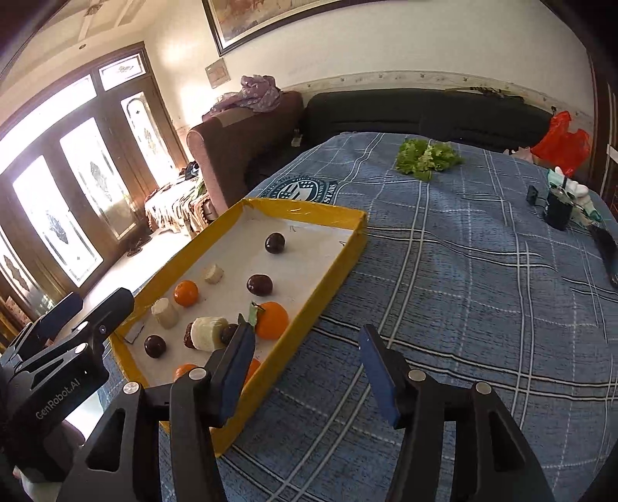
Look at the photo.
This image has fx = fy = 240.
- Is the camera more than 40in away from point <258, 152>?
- Yes
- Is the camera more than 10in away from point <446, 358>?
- No
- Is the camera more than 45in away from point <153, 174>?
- Yes
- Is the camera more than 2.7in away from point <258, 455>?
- Yes
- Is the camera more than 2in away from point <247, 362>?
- Yes
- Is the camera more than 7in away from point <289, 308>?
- Yes
